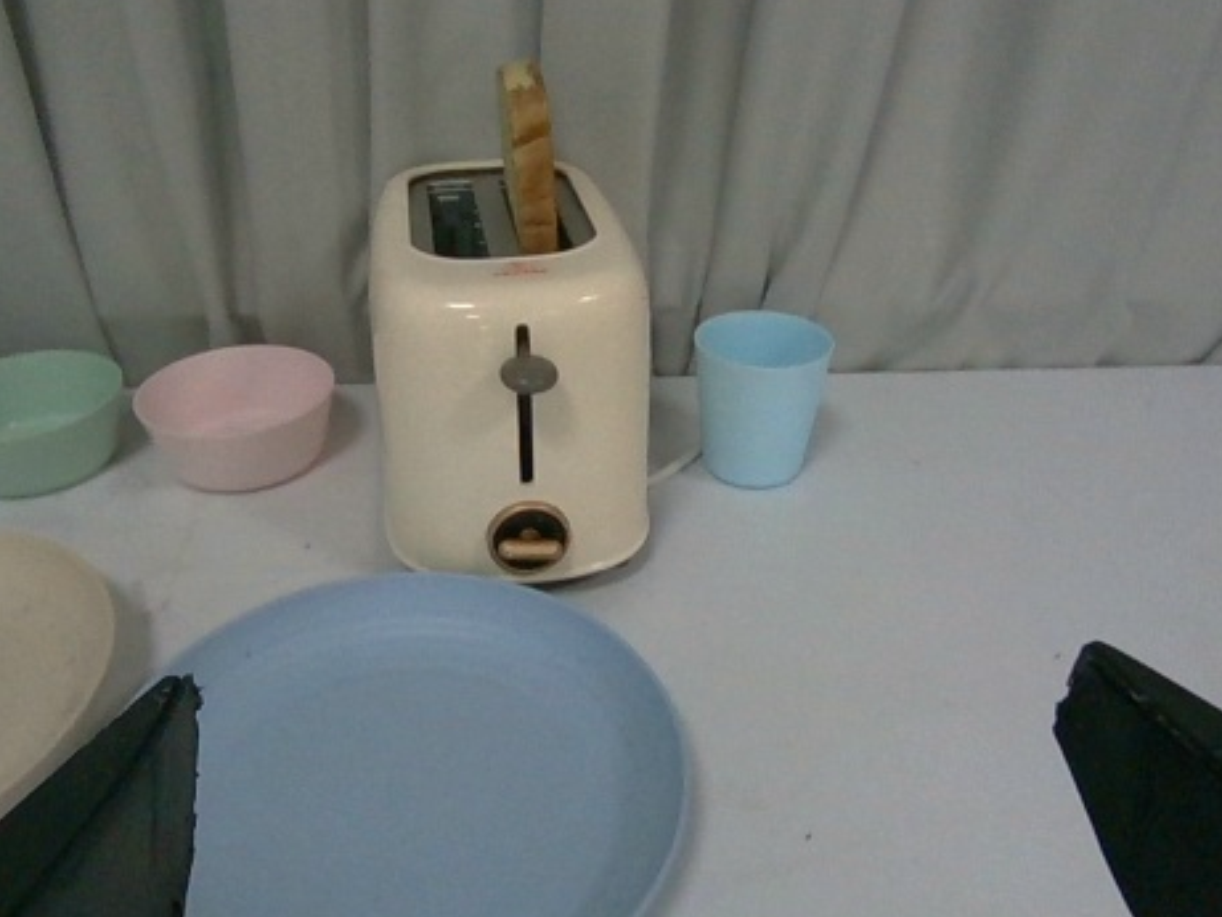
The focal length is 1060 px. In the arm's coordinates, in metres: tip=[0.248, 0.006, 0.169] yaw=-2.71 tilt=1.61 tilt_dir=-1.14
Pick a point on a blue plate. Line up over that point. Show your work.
Blue plate: at (444, 788)
Spot straight below the gripper: below the image
Error right in the image ≈ -0.040 m
Error up in the image ≈ 0.234 m
Image right, in the arm's axes = (cos(yaw), sin(yaw)) = (cos(-2.71), sin(-2.71)) = (-0.908, -0.418)
Image up, in the arm's axes = (-sin(yaw), cos(yaw)) = (0.418, -0.908)
Move = error right × image right + error up × image up = -0.040 × (-0.908, -0.418) + 0.234 × (0.418, -0.908) = (0.134, -0.196) m
New position = tip + move = (0.248, 0.006) + (0.134, -0.196) = (0.382, -0.190) m
Length of the move = √(0.134² + (-0.196)²) = 0.237 m
Lined up already (within 0.02 m)? 0.237 ≥ 0.02, so no
